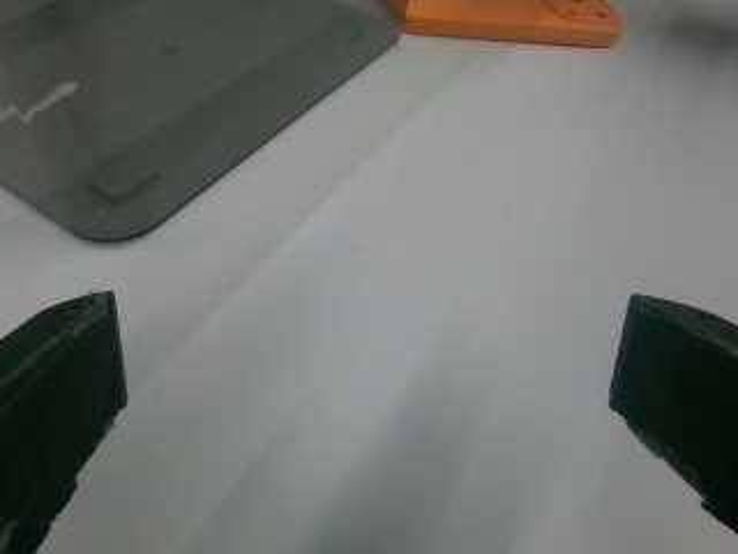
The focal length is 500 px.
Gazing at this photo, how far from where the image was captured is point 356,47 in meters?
0.285

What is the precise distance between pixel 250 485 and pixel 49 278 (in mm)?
99

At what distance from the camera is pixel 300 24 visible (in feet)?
0.940

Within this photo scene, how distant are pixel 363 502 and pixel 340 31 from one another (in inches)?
10.19

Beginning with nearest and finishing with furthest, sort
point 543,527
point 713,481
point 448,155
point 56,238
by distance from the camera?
point 713,481
point 543,527
point 56,238
point 448,155

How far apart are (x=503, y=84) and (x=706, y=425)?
0.248 m

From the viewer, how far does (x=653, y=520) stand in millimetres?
152

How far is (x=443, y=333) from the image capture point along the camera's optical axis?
17.8 centimetres

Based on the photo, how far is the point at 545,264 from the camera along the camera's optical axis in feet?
0.680

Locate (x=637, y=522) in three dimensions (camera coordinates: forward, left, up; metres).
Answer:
(0.150, -0.077, -0.071)

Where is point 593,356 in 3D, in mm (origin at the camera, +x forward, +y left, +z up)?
(184, -79, -28)

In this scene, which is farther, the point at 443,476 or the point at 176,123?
the point at 176,123

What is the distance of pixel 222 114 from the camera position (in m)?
0.228

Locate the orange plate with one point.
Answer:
[513,17]

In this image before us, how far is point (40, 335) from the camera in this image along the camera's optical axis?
65 millimetres

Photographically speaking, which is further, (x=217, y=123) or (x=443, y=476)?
(x=217, y=123)

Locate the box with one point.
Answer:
(121, 105)

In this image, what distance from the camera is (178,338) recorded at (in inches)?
6.19

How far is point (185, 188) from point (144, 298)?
52 millimetres
